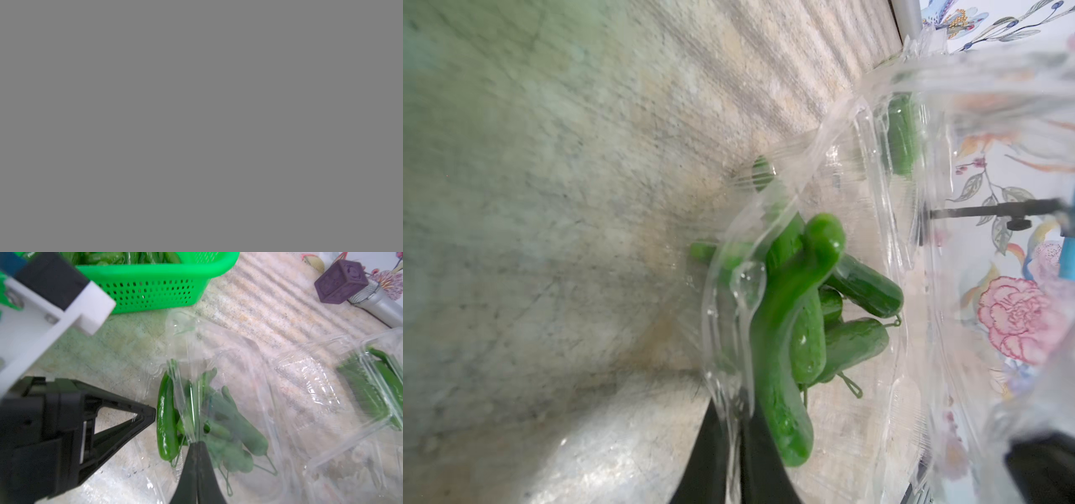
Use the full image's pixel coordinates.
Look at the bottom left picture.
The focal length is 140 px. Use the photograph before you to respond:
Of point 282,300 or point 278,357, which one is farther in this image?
point 282,300

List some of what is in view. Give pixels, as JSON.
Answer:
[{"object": "clear container", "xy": [219, 350]}]

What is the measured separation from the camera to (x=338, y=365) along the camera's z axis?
0.953ft

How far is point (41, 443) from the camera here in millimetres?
71

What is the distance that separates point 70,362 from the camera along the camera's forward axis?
19.6 centimetres

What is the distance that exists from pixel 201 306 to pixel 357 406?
346mm

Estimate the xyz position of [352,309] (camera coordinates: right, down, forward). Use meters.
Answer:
(0.389, -0.147, 0.352)

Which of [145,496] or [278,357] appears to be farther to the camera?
[278,357]

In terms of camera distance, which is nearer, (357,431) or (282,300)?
(357,431)

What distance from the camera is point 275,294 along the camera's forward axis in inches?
12.35

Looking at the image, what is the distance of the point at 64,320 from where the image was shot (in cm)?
8.9

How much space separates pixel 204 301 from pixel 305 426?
0.270 m

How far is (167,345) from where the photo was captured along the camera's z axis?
0.230m

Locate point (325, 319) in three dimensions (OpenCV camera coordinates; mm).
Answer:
(295, -113, 322)

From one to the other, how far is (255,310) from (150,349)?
22.1 cm

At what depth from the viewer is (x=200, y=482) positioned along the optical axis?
64 millimetres

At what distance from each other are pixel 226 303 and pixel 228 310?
0.052ft

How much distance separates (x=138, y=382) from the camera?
20.5cm
